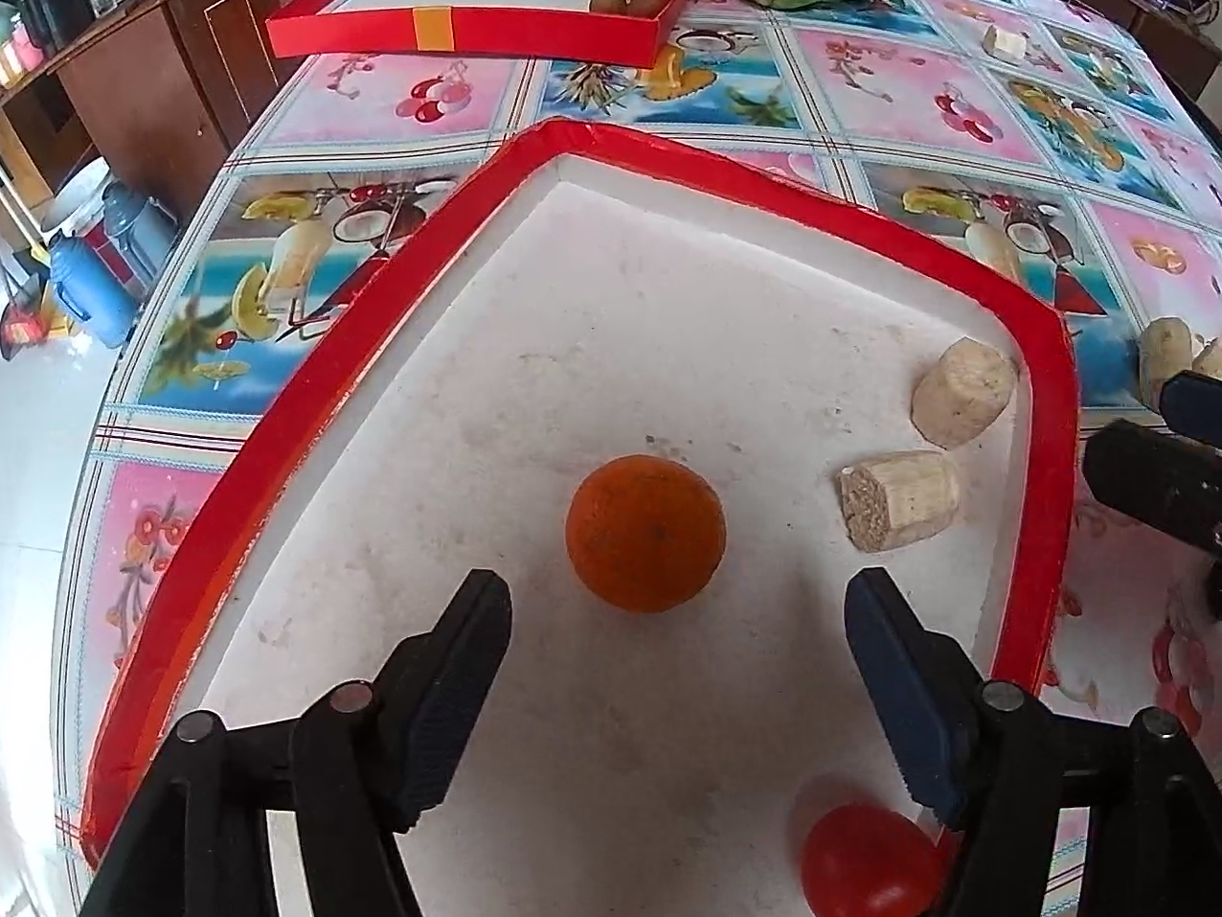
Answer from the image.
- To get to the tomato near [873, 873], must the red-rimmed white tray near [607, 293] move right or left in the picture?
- Right
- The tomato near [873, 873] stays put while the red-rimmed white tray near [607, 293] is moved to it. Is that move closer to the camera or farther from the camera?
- Closer
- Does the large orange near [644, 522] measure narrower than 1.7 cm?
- No
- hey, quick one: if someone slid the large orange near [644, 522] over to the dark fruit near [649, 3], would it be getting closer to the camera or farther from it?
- Farther
